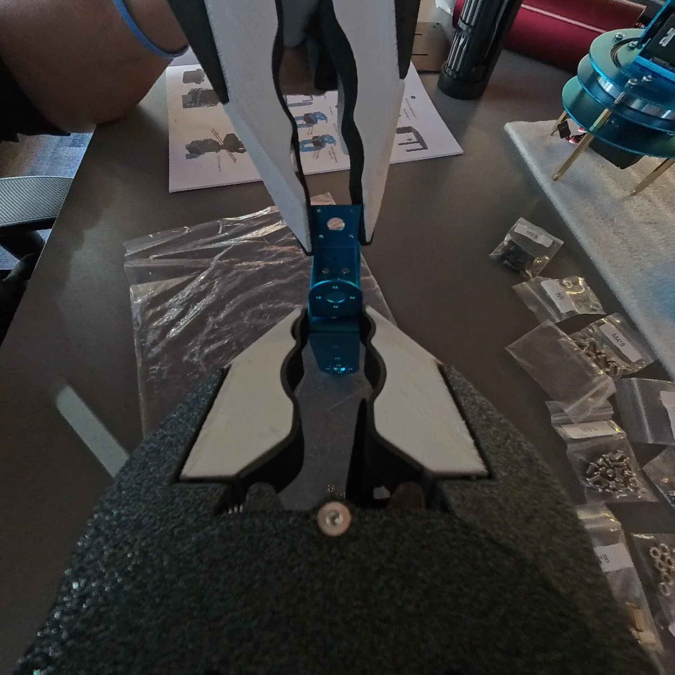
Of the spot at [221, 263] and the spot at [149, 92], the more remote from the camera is the spot at [149, 92].
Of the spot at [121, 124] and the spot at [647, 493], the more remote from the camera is the spot at [121, 124].
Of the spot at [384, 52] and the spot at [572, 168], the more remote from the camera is the spot at [572, 168].
